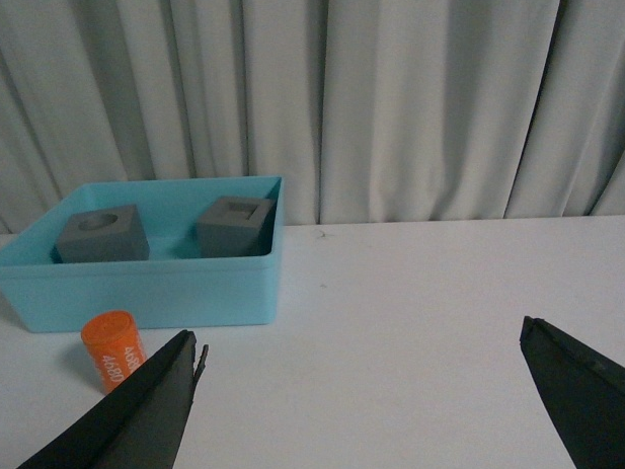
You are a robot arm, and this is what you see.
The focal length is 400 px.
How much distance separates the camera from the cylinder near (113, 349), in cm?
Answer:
The cylinder near (113, 349) is at a depth of 35.6 cm.
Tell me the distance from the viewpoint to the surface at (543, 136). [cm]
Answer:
The surface at (543, 136) lies at roughly 60.2 cm from the camera.
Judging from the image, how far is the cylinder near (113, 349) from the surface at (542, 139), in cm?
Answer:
distance from the cylinder near (113, 349) to the surface at (542, 139) is roughly 62.9 cm
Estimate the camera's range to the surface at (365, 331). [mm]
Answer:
The distance between the lens and the surface at (365, 331) is 474 mm.
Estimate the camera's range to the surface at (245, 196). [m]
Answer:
The distance between the lens and the surface at (245, 196) is 0.634 m.
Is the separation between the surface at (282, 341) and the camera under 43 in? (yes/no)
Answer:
Yes
